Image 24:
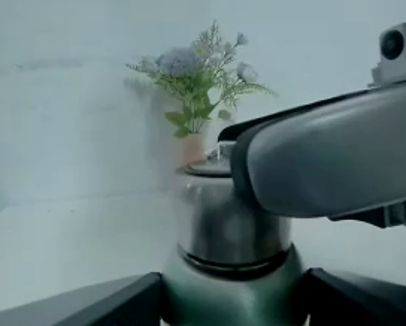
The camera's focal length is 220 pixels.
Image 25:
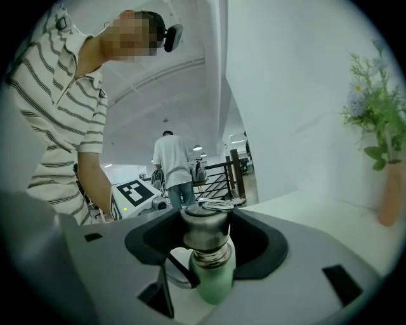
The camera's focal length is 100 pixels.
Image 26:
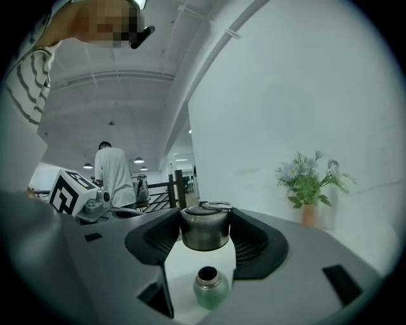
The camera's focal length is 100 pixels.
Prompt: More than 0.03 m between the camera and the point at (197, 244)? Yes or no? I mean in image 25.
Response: yes

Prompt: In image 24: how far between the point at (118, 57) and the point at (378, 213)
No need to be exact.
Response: It's about 0.51 m.

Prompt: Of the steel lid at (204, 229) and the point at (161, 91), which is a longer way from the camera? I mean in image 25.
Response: The point at (161, 91) is the farther one.

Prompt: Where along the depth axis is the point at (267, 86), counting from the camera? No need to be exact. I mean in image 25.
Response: Somewhere near 0.41 m.

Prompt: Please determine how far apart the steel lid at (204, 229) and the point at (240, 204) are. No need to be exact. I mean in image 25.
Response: They're about 2.43 m apart.

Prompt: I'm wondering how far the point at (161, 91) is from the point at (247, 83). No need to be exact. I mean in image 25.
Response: Around 2.88 m.

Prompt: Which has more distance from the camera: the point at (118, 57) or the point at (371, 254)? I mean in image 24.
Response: The point at (118, 57) is deeper.

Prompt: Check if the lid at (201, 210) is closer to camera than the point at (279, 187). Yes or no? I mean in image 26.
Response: yes

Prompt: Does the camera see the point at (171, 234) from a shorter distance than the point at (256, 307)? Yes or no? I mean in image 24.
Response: no

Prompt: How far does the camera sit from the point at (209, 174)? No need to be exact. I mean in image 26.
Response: 0.91 m from the camera.

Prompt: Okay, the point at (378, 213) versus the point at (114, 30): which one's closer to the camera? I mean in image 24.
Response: Pretty sure it's the point at (378, 213).

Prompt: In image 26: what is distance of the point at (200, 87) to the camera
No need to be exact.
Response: I'd say 0.96 m.

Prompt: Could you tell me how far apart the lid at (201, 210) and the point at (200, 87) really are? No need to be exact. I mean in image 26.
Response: About 1.26 m, straight-line.

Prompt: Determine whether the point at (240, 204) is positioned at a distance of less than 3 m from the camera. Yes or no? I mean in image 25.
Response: yes

